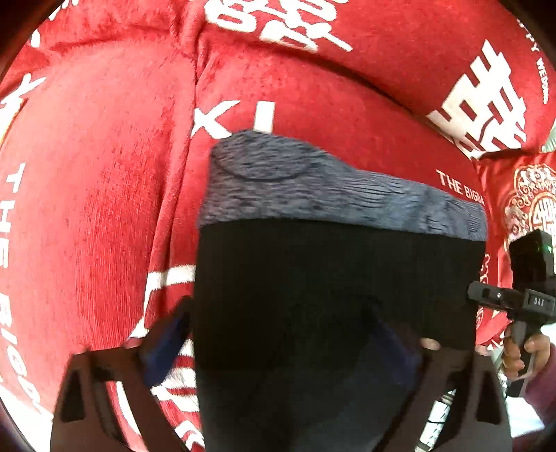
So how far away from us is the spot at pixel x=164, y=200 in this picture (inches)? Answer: 6.2 in
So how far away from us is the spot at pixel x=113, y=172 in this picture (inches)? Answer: 5.1 in
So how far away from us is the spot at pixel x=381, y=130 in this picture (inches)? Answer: 8.6 in
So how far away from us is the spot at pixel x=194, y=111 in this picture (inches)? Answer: 7.0 in
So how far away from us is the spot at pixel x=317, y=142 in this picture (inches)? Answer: 7.3 in
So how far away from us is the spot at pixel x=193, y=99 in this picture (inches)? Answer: 7.0 in
